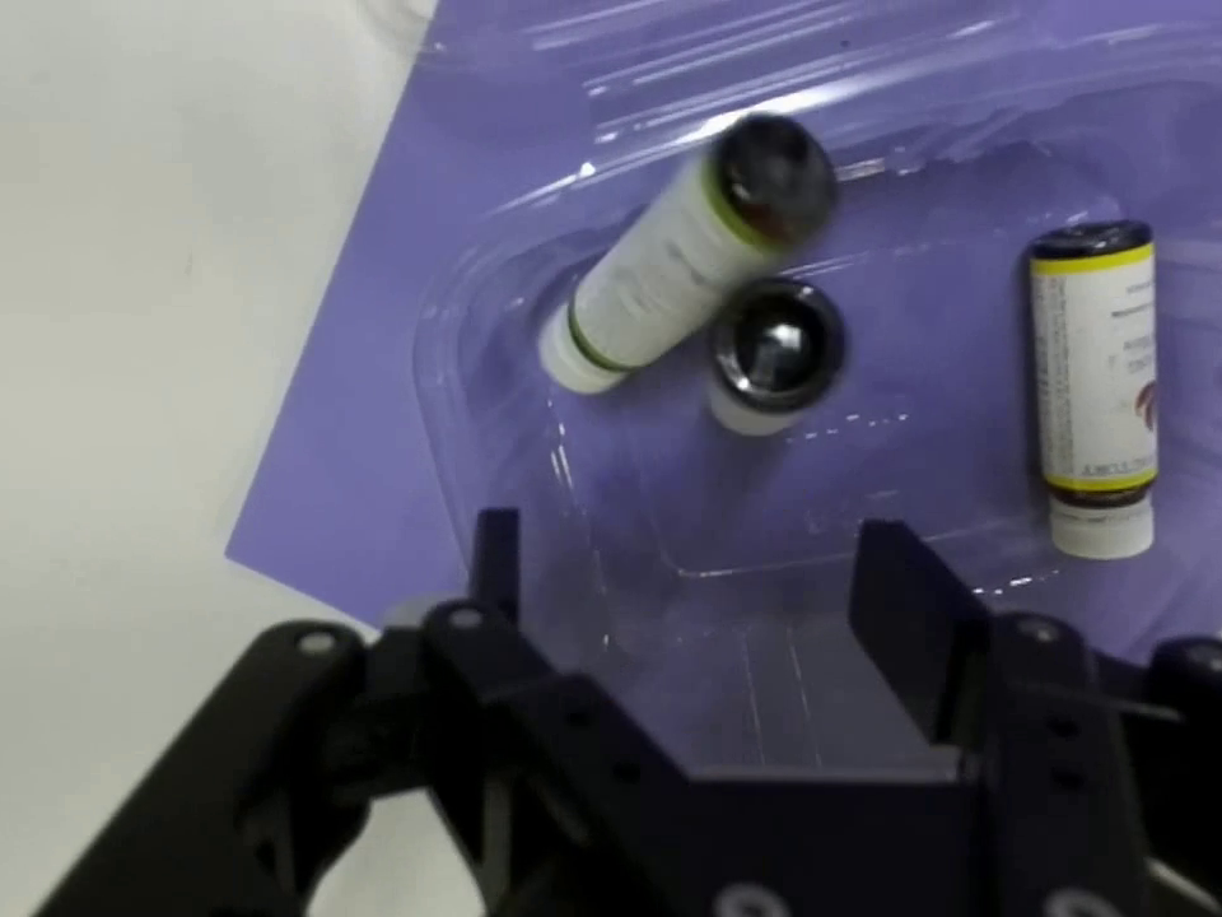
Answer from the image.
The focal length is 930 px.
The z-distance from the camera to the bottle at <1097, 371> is 212 millimeters.
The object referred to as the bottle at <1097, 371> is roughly 82 millimeters long.
